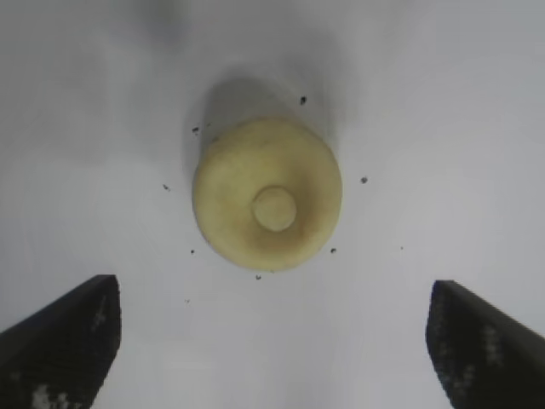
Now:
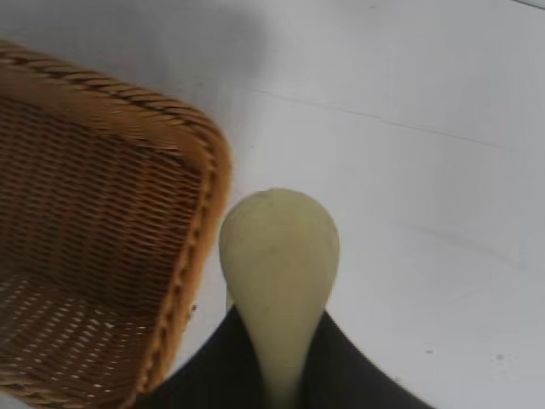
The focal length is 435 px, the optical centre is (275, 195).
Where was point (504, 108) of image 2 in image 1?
out of view
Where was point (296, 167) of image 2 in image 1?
out of view
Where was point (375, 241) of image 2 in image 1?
out of view
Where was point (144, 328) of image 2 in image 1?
out of view
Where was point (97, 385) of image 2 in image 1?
out of view
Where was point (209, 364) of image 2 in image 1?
on the gripper
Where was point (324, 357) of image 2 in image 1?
on the gripper
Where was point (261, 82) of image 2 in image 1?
out of view
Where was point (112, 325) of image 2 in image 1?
out of view
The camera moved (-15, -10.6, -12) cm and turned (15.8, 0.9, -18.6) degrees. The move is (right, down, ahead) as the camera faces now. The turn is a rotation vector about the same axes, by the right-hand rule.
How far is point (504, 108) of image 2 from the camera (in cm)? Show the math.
Match in image 1: out of view, so can't triangulate
Depth ~ 29.8 cm
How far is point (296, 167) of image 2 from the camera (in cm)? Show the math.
Match in image 1: out of view, so can't triangulate
Depth ~ 30.4 cm
